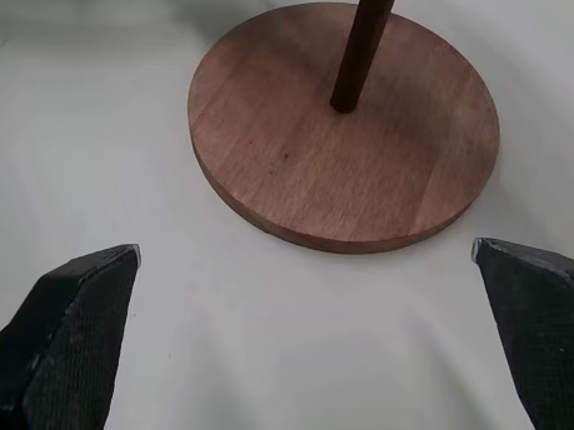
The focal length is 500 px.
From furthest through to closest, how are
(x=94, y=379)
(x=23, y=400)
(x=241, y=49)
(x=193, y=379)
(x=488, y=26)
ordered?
(x=488, y=26) > (x=241, y=49) > (x=193, y=379) > (x=94, y=379) > (x=23, y=400)

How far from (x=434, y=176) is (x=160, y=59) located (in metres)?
0.146

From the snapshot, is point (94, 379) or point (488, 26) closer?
point (94, 379)

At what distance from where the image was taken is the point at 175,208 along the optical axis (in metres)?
0.208

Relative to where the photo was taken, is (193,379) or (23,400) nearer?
(23,400)

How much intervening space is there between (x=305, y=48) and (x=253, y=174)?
0.078m

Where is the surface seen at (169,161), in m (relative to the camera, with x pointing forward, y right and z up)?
(0.219, -0.053, 0.024)

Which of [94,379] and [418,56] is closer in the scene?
[94,379]

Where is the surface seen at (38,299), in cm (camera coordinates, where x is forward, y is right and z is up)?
(6.9, -3.6, -1.2)

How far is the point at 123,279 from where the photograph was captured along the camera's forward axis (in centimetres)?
9.1

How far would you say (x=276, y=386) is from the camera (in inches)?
6.79

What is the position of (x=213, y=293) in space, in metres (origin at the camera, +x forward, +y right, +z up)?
(0.191, -0.029, -0.030)

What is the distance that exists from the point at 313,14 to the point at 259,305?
15.4cm

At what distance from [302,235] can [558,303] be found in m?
0.123

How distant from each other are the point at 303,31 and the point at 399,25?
49mm

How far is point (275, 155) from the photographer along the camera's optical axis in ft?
0.689

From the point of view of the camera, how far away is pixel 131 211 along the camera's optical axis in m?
0.206

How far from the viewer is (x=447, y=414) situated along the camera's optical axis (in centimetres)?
17.4

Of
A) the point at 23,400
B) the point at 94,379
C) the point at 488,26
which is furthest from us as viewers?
the point at 488,26

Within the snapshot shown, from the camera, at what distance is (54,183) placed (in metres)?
0.208

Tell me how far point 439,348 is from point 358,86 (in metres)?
0.110

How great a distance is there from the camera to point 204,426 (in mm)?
165

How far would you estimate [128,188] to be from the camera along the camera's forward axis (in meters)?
0.211
